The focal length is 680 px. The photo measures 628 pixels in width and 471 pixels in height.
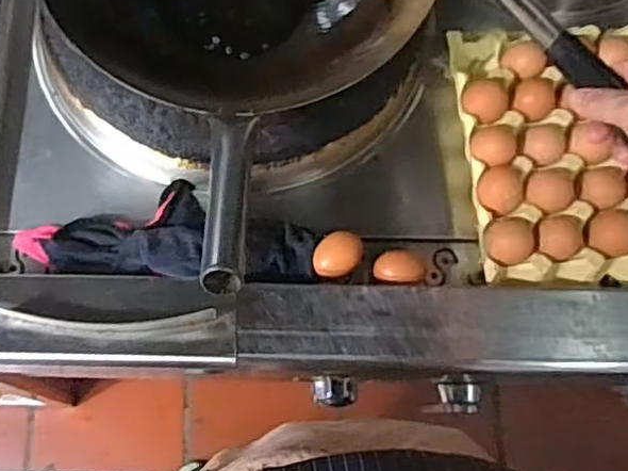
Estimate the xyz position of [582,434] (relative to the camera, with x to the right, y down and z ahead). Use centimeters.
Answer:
(58.2, 44.1, 163.7)

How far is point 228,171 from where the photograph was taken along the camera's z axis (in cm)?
52.2

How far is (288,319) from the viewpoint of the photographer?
633 millimetres

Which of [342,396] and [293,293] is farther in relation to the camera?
[342,396]

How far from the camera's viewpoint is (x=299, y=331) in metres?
0.631

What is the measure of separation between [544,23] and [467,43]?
20.9cm

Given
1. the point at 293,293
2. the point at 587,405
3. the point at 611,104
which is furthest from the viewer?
the point at 587,405

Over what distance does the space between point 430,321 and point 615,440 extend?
1142 millimetres

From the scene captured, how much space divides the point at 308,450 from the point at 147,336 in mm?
216

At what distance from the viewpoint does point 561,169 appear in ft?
2.386

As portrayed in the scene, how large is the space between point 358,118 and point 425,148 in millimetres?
225

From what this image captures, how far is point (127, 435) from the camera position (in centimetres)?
132.5

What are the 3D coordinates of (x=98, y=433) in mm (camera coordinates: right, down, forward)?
(-435, 396, 1318)

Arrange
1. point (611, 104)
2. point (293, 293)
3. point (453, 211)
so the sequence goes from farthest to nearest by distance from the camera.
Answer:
point (453, 211)
point (293, 293)
point (611, 104)

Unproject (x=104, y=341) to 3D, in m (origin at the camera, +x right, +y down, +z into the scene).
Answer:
(-0.195, 0.098, 0.608)

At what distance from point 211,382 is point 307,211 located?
0.703 m

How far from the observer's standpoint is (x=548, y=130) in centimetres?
73.2

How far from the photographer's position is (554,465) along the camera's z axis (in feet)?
5.494

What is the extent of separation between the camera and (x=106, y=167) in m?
0.698

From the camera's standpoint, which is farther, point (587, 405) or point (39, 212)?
point (587, 405)

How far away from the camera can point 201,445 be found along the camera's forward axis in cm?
131.7

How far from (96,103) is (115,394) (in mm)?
850
